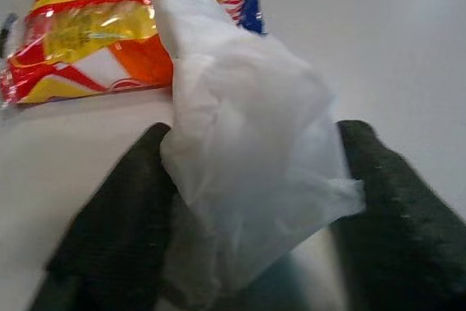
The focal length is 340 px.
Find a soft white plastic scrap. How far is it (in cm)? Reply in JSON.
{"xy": [243, 164], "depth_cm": 6.7}
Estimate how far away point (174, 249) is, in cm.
7.5
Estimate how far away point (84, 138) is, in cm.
13.2
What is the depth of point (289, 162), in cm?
6.8
